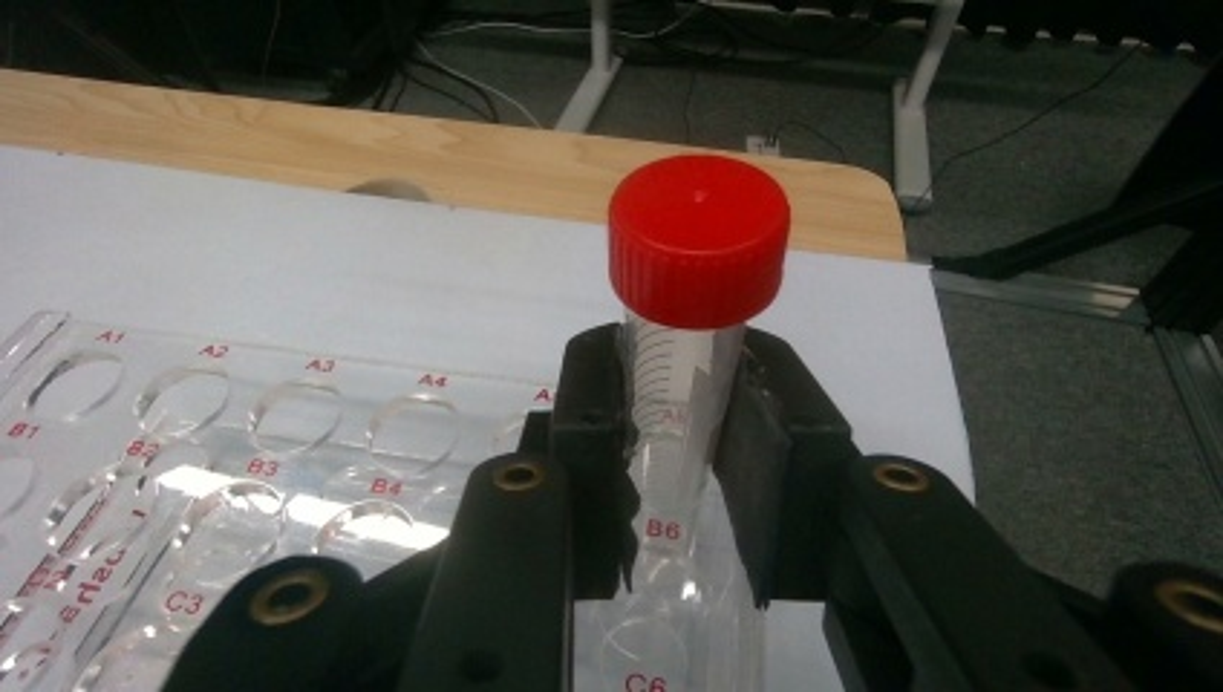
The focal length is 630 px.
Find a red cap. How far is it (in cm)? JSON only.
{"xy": [699, 223], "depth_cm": 6.4}
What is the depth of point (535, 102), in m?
1.526
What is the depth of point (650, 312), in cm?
6.9
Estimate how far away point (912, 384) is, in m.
0.210
